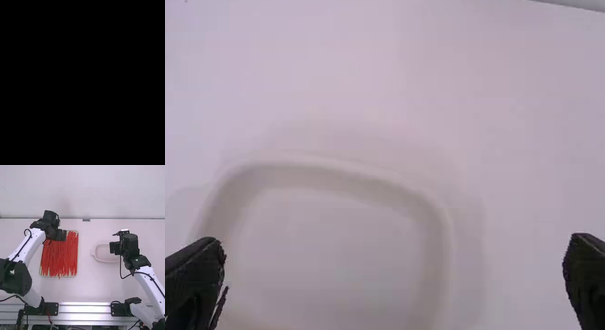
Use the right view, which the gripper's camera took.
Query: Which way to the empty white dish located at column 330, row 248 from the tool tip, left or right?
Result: left
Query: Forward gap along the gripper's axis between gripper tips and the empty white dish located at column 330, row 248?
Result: 14.8 cm
